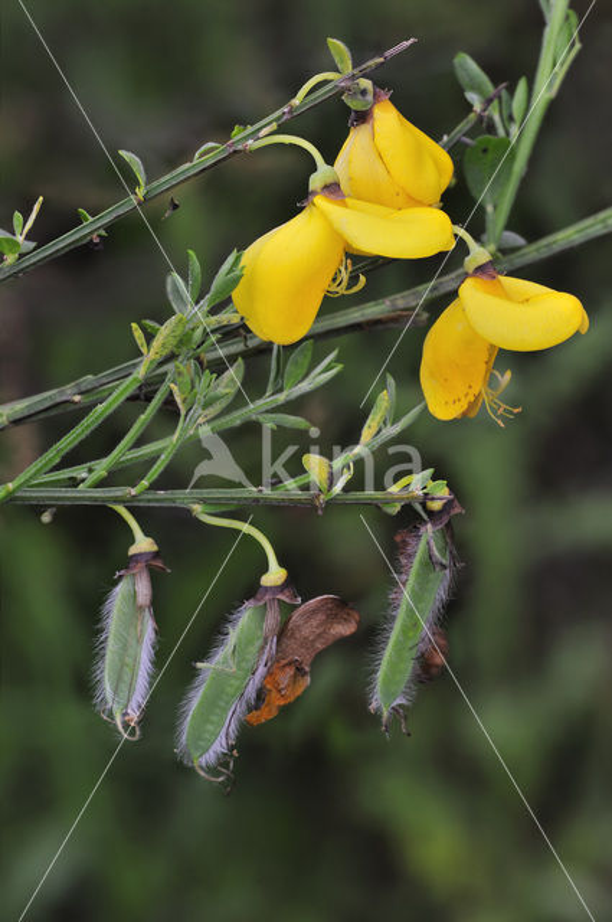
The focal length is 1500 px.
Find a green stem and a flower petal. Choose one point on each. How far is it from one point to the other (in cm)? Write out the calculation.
Green stem: at (210, 499), depth: about 19.2 cm
Flower petal: at (288, 277), depth: about 18.9 cm
Difference in the image plane: about 3.0 cm
Depth difference = 19.2 - 18.9 = 0.3 cm
Straight-line distance = sqrt(difference in the image plane^2 + depth difference^2) = sqrt(3.0^2 + 0.3^2) = 3.0 cm
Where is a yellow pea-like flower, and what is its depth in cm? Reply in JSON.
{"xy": [321, 257], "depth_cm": 19.0}
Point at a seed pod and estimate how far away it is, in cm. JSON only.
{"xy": [416, 617], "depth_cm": 21.0}
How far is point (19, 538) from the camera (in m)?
0.314
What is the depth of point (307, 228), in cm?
19.0
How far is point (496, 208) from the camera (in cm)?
22.7
